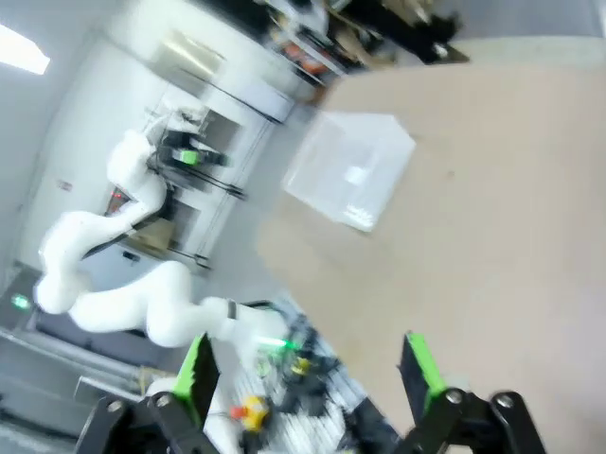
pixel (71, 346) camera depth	3.87 m
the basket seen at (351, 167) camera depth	0.73 m
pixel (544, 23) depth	1.30 m
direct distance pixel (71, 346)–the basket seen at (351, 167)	4.94 m
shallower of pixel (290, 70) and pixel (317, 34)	pixel (317, 34)
